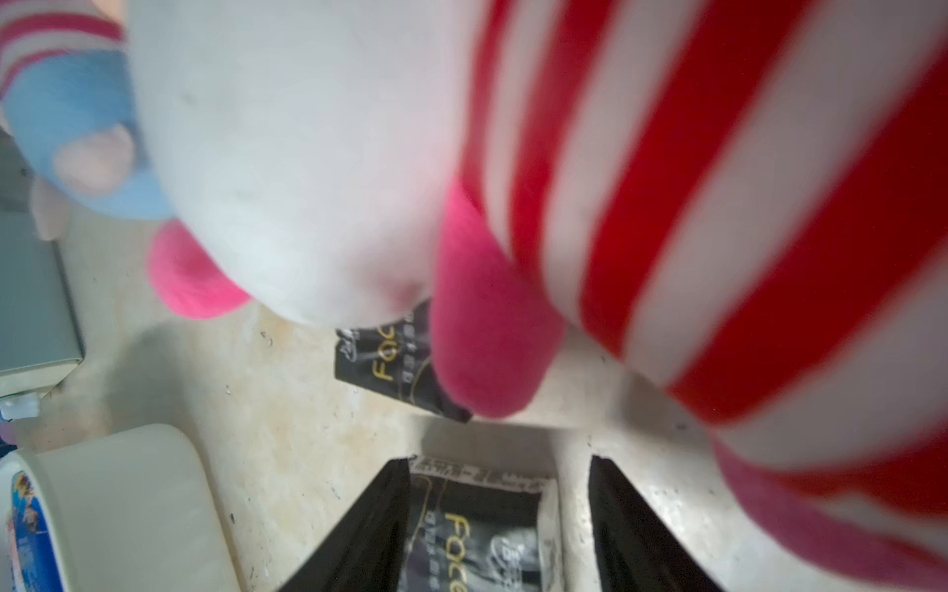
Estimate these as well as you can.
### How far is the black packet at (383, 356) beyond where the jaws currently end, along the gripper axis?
About 3 cm along the axis.

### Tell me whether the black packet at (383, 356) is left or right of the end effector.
Left, judging by the image.

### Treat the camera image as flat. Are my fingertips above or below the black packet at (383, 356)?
In the camera image, the fingertips are below the black packet at (383, 356).

